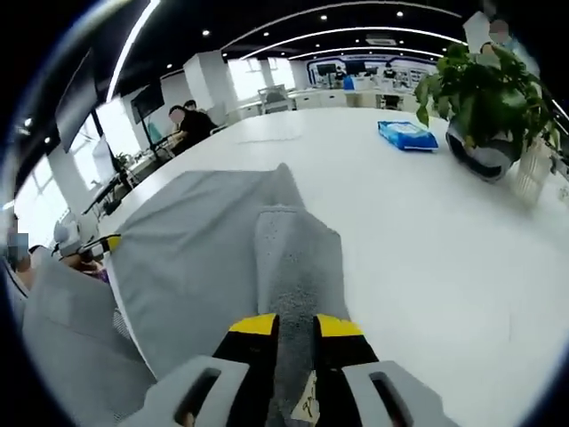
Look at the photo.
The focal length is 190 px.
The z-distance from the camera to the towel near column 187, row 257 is 0.224 metres.
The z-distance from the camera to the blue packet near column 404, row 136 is 0.329 metres.
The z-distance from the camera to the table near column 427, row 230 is 0.181 metres.
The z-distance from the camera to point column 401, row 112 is 0.692 metres.
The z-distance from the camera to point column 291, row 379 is 0.096 metres.
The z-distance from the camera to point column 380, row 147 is 0.375 metres.
